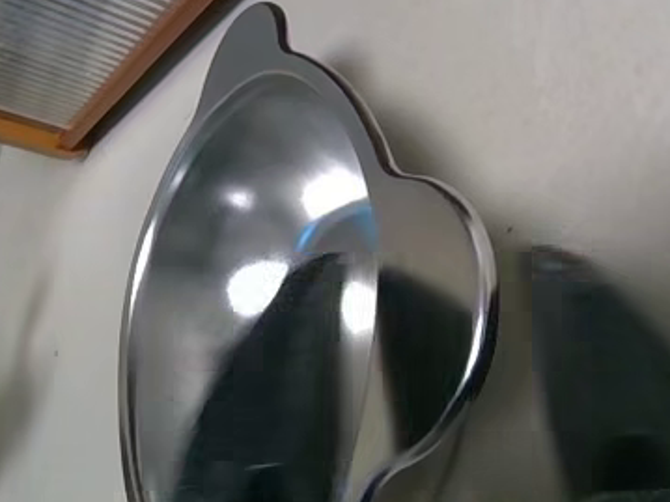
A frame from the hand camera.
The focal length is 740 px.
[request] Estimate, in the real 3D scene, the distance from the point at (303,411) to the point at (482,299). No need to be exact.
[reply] 3 cm.
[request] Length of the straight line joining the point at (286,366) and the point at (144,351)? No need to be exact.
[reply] 14 cm.
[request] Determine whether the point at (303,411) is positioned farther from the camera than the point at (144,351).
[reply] Nope.
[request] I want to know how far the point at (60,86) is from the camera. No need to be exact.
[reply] 37 cm.
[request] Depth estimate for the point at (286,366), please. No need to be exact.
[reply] 9 cm.
